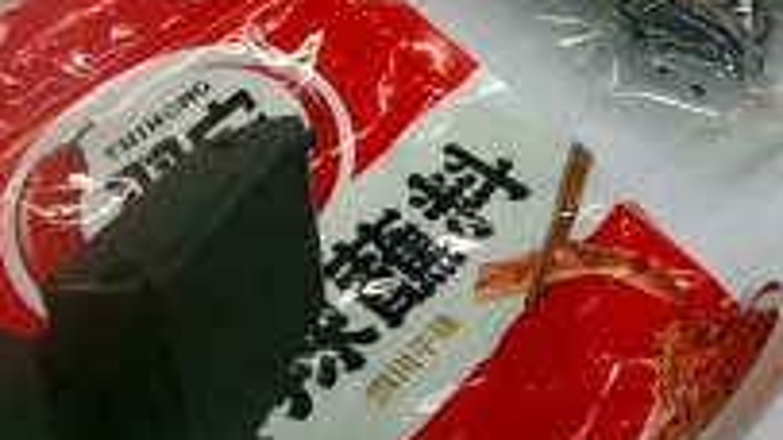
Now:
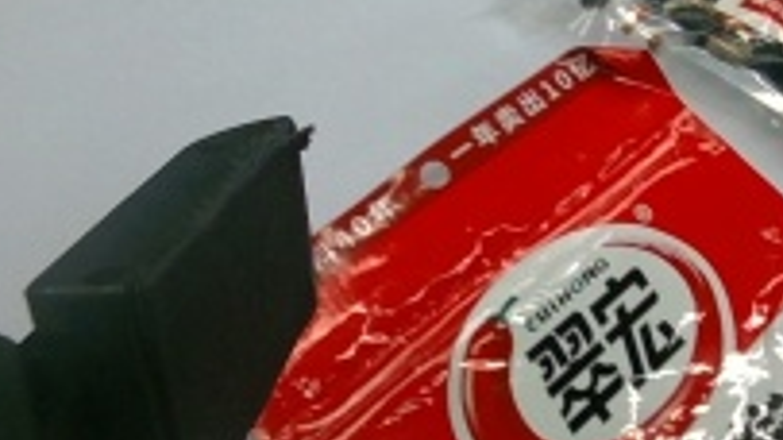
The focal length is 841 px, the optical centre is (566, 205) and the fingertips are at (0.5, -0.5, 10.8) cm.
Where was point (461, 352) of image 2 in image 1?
[18, 185]
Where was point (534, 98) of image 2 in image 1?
out of view
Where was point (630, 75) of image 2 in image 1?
out of view
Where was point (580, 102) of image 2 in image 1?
out of view
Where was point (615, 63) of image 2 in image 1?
out of view
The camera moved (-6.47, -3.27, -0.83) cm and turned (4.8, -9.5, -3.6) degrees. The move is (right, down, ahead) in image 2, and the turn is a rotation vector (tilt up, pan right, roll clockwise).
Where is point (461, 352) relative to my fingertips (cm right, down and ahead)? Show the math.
Match in image 1: (18, 185)
Lens distortion: small
Corrected for the turn = (18, 185) rotated by (-4.8, 9.5, 3.6) degrees = (199, 227)
Disparity in x = 199 - 461 = -262 px
Pixels from centre = 199 - 566 = -367 px
Depth = (focal length × move right - pixels from centre × move ahead) / disparity = (841 × (-6.47) - (-367) × (-0.83)) / (-262) = (-5441.27 - 304.61) / (-262) = -5745.88 / (-262) = 21.9 cm
Right of the camera = (x - centre x) × depth / focal length = (461 - 566) × 21.9 / 841 = -2.7 cm
Down from the camera = (y - centre y) × depth / focal length = (352 - 205) × 21.9 / 841 = 3.8 cm
From the fingertips = (right, down, depth) - fingertips = (-2.7, 3.8, 21.9) - (0.5, -0.5, 10.8) = (-3.2, 4.3, 11.1) cm
Would closing now pinch that exact spot? no
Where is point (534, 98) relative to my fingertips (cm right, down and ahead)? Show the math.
Match in image 1: out of view, so can't triangulate
Depth by eye ≈ 25.0 cm
Right of the camera = (x - centre x) × depth / focal length = (534 - 566) × 25.0 / 841 = -1.0 cm
Down from the camera = (y - centre y) × depth / focal length = (98 - 205) × 25.0 / 841 = -3.2 cm
From the fingertips = (right, down, depth) - fingertips = (-1.0, -3.2, 25.0) - (0.5, -0.5, 10.8) = (-1.5, -2.7, 14.2) cm
Would closing now pinch that exact spot? no
